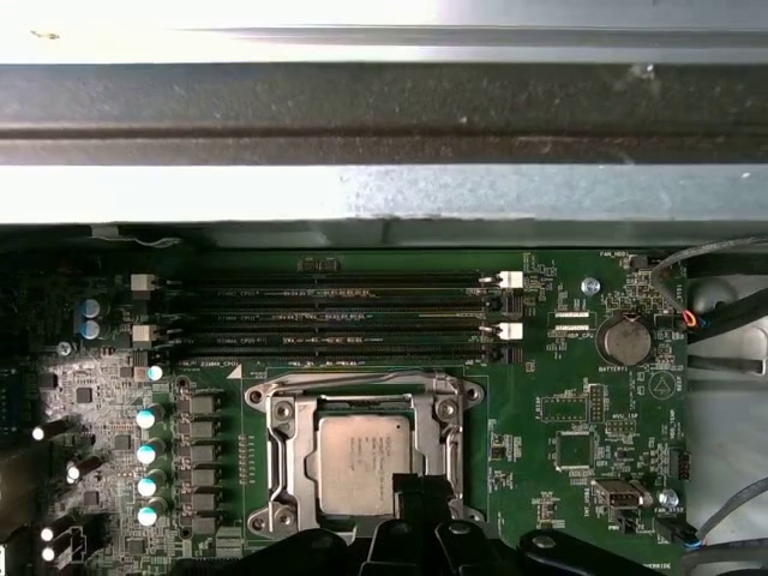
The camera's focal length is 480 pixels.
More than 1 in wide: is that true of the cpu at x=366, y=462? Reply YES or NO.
YES
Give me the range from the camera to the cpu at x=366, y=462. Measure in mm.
Approximately 199 mm.
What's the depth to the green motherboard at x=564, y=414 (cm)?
Roughly 20.8 cm.
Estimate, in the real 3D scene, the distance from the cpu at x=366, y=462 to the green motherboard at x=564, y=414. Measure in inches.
About 3.5 in apart.
